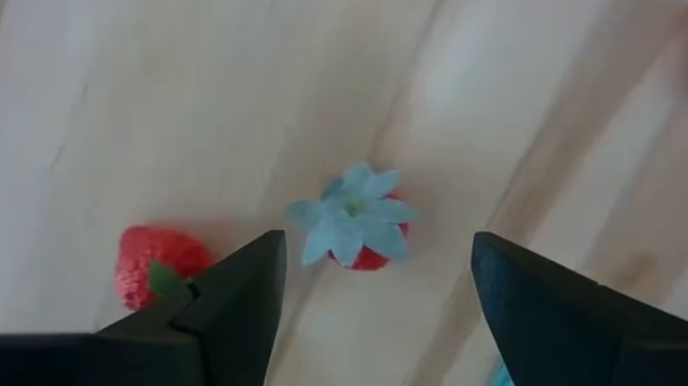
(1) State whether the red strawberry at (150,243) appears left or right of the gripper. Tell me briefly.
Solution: The red strawberry at (150,243)? left.
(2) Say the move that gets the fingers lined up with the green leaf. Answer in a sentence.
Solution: Move 69 millimetres left and 24 millimetres down.
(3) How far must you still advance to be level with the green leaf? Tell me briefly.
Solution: Around 21 millimetres forward.
